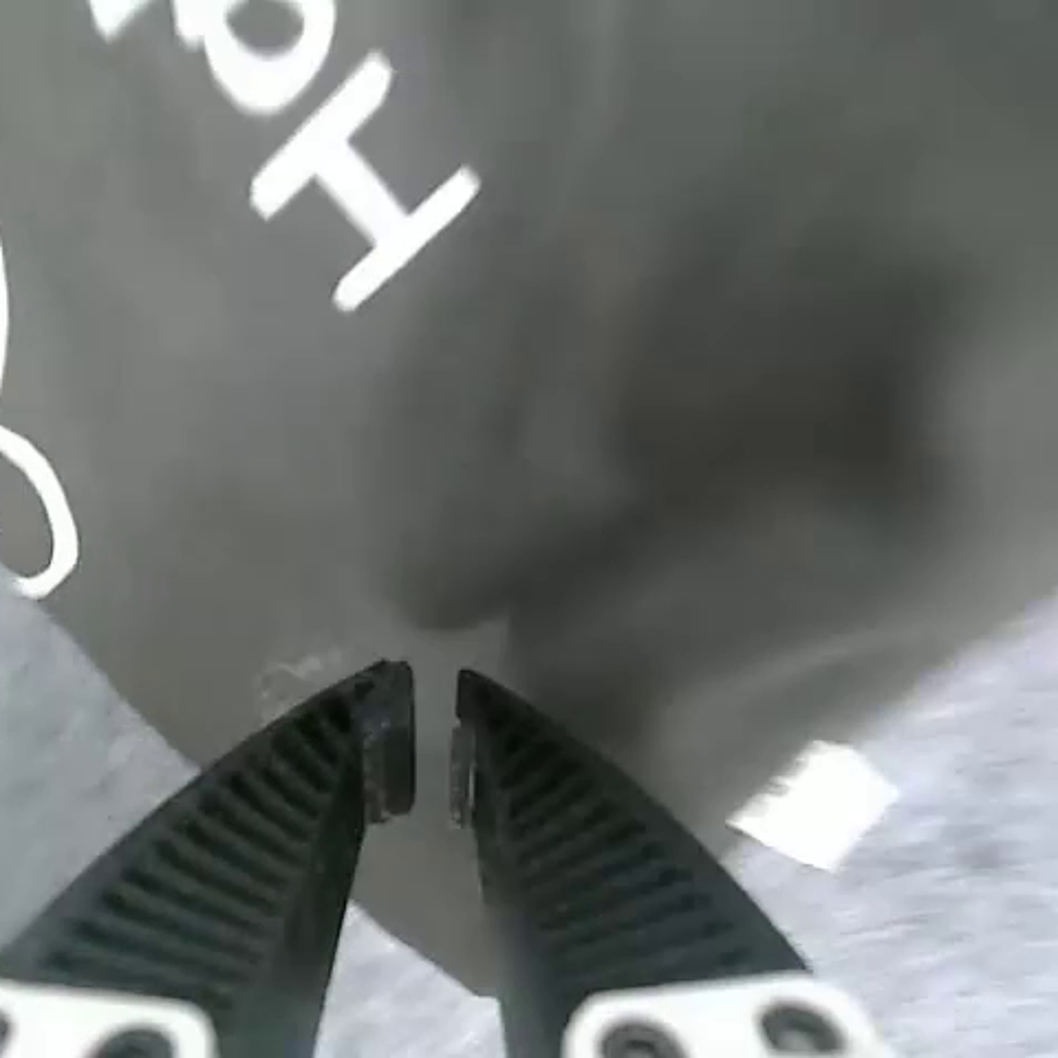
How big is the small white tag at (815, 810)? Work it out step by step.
Real span ≈ 3.2 cm
Edge pixels: (776, 850), (865, 761)
Span in the image = √((865 − 776)² + (850 − 761)²) = 126 px
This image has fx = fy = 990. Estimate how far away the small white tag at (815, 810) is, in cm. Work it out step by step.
Depth = focal length × real span ÷ span in the image = 990 × 3.2 ÷ 126 = 25.1 cm
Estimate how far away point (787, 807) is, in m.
0.248
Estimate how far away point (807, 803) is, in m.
0.247
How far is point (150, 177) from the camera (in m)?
0.183
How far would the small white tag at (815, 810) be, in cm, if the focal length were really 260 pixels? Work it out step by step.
Depth = focal length × real span ÷ span in the image = 260 × 3.2 ÷ 126 = 6.6 cm
